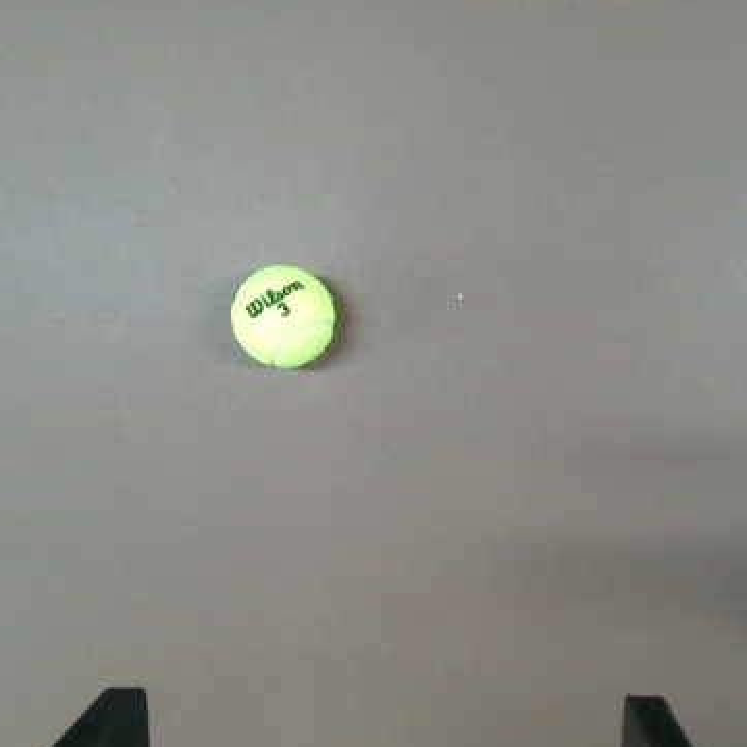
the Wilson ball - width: 0.07 meters.
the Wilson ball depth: 0.52 meters.
